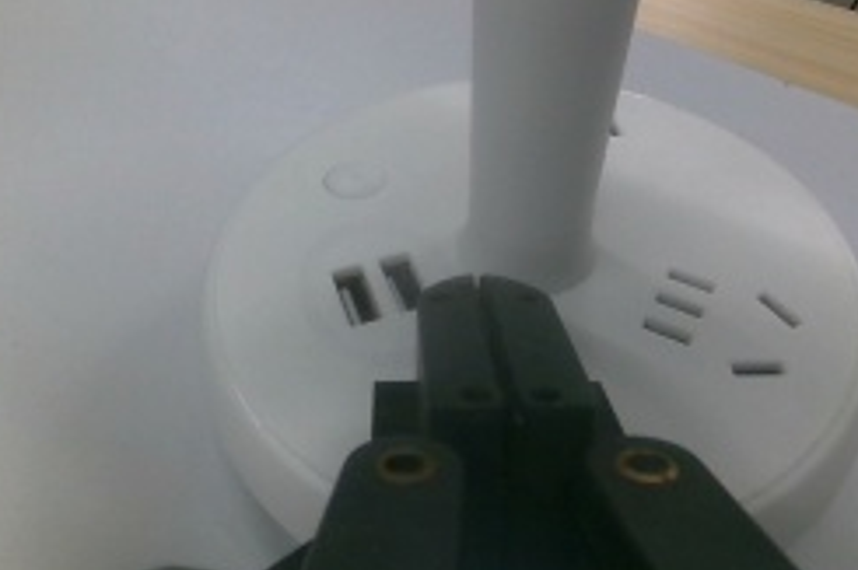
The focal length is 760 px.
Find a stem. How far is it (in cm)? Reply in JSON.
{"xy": [555, 54], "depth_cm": 9.8}
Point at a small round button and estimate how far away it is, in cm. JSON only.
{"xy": [351, 180], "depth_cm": 14.9}
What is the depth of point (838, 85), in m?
0.257
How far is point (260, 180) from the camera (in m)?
0.151
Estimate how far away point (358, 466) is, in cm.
7.0
